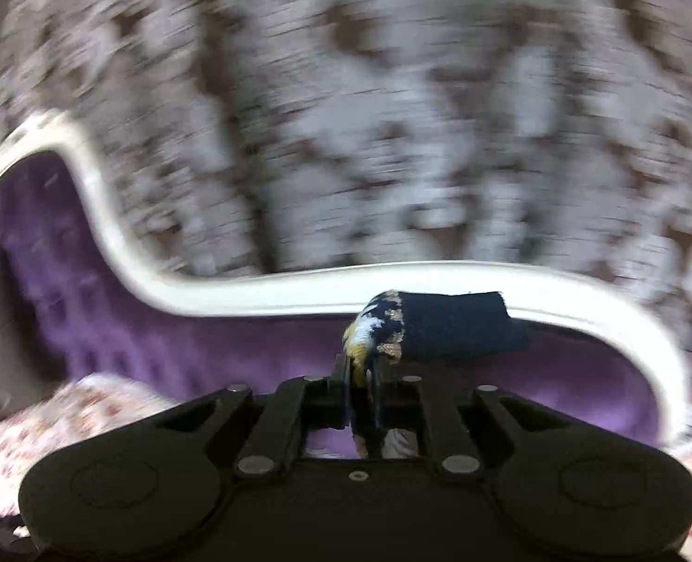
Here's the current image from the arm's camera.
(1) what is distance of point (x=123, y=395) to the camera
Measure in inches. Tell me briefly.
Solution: Around 18.3 in.
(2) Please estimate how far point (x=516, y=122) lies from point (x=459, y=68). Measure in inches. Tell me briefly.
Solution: About 2.4 in.
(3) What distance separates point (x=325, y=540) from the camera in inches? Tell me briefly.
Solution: Around 1.6 in.
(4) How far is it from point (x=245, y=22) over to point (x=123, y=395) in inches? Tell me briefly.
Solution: It comes to 21.7 in.
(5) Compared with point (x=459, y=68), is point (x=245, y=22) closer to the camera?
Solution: No
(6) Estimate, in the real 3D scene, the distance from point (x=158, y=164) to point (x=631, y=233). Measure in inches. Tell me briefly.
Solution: I get 22.0 in.
